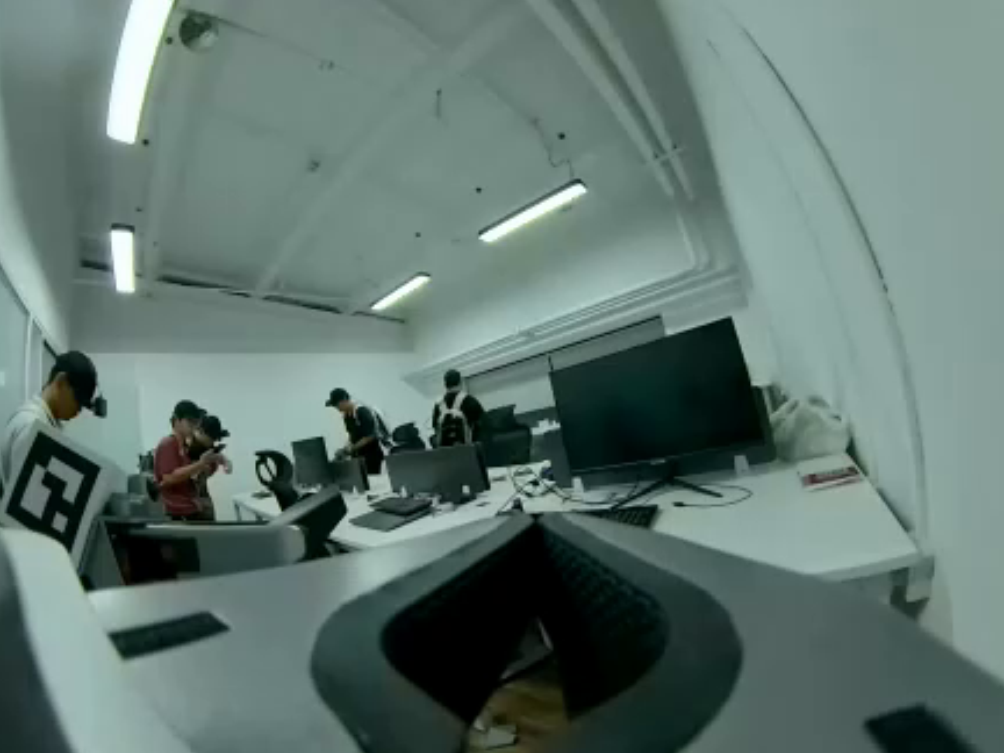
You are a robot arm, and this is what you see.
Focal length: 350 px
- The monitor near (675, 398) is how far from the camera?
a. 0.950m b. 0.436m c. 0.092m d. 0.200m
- a
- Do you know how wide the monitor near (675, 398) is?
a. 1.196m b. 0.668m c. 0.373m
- c
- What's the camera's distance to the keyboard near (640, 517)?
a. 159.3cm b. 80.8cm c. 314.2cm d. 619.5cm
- b
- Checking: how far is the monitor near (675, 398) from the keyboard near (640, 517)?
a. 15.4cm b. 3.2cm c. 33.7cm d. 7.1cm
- c
